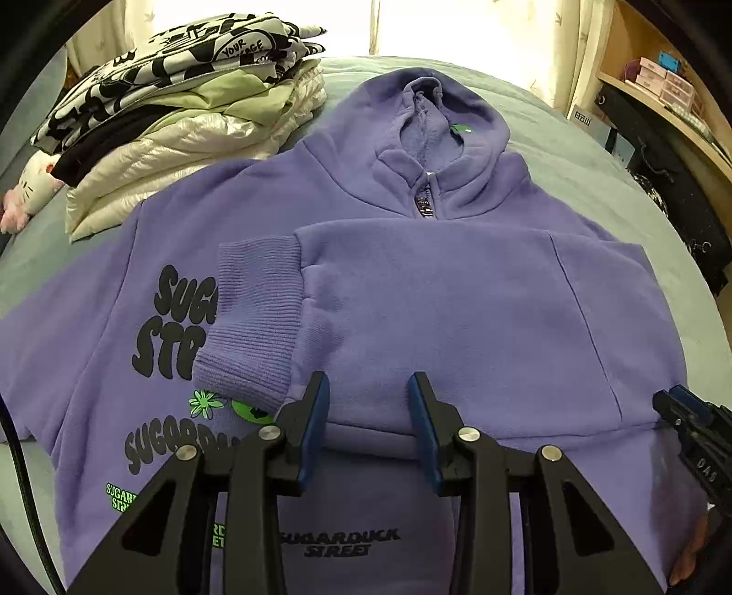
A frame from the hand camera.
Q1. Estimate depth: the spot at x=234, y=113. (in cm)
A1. 16.8 centimetres.

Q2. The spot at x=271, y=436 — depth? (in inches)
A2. 2.9 inches.

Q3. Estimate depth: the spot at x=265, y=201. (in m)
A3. 0.179 metres.

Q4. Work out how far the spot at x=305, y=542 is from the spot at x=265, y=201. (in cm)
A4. 20.0 centimetres.

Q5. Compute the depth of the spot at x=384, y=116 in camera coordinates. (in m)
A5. 0.260 metres.

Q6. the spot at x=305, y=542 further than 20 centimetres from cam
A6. No.

